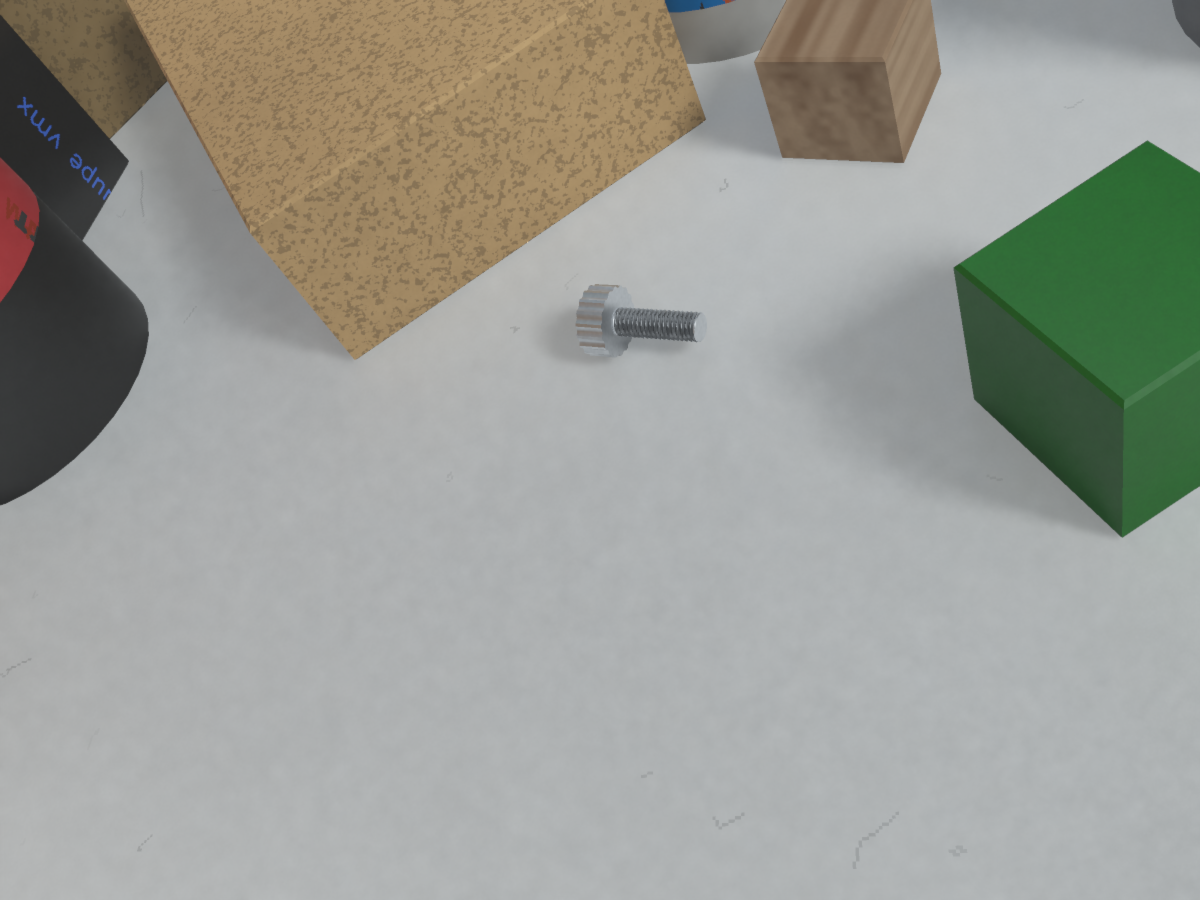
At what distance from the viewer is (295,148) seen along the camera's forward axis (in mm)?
239

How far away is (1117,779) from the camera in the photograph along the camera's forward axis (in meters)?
0.16

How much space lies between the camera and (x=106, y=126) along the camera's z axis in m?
0.36

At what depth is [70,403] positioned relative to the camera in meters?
0.27

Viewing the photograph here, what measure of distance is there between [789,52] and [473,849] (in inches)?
6.30

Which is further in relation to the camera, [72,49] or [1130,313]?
[72,49]

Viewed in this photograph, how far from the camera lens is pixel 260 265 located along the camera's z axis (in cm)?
29.6

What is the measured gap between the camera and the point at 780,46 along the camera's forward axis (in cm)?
22.8

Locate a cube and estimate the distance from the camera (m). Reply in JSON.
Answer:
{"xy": [1098, 335], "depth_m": 0.156}

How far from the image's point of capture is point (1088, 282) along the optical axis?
6.36 inches

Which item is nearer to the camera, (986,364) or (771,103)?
(986,364)

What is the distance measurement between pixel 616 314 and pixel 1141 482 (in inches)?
4.01

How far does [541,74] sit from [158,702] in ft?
0.49

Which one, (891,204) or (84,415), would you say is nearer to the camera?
(891,204)

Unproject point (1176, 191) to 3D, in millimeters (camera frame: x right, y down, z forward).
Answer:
(83, -37, 165)

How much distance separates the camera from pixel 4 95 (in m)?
0.31

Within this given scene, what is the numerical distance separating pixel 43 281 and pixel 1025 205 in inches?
8.41

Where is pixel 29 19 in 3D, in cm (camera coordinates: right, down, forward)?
(-16.6, -12.5, 33.2)
